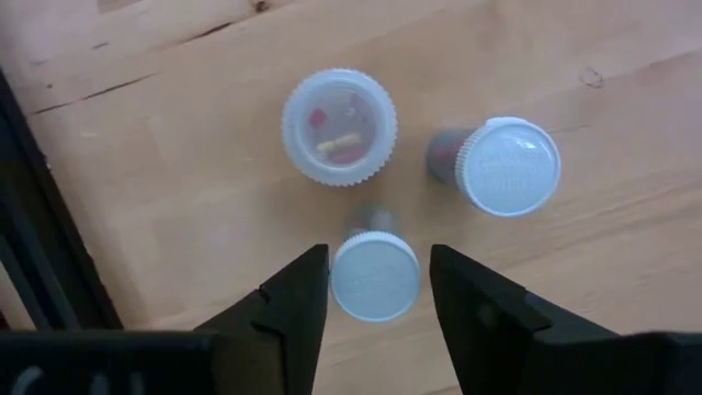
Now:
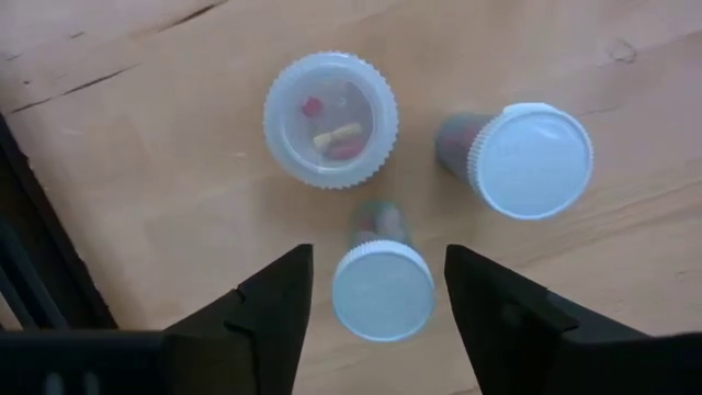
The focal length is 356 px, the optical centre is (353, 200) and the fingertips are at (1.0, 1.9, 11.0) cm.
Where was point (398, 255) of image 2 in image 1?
[390, 243]
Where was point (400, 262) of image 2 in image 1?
[392, 250]
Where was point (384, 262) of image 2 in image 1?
[377, 249]
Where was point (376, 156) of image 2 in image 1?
[378, 158]
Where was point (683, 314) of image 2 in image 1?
[647, 314]
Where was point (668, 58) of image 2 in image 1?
[632, 85]
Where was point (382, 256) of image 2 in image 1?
[376, 244]
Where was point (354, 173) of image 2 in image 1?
[359, 172]
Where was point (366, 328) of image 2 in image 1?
[359, 310]
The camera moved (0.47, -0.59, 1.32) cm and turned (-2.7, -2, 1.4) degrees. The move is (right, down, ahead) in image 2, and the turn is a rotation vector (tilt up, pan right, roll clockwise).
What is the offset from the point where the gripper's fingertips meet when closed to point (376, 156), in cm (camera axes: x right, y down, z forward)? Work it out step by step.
In image 1: (378, 158)
Lens distortion: small
With the camera's turn undone = (378, 158) rotated by (2.7, 2, -1.4) degrees = (389, 140)
Disparity in y = 140 − 156 = -16 px
Pixels from centre = 140 − 200 = -60 px
Depth = (focal length × move down − pixels from centre × move ahead) ÷ disparity = (356 × (-0.59) − (-60) × 1.32) ÷ (-16) = (-210.04 − (-79.2)) ÷ (-16) = -130.84 ÷ (-16) = 8.2 cm
Right of the camera = (x − centre x) × depth ÷ focal length = (376 − 353) × 8.2 ÷ 356 = 0.5 cm
Down from the camera = (y − centre y) × depth ÷ focal length = (156 − 200) × 8.2 ÷ 356 = -1.0 cm
Offset = (right, down, depth) − fingertips = (0.5, -1.0, 8.2) − (1.0, 1.9, 11.0) = (-0.5, -2.9, -2.8) cm
Between the fingers? no
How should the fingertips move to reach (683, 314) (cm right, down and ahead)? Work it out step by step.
In image 1: (647, 314)
Lens distortion: small, but there's too little parallax to triangulate reliably
Depth ≈ 15.7 cm
Right of the camera ≈ 14.8 cm
Down from the camera ≈ 5.1 cm
Offset = (right, down, depth) − fingertips = (14.8, 5.1, 15.7) − (1.0, 1.9, 11.0) = (13.8, 3.2, 4.7) cm
Between the fingers? no
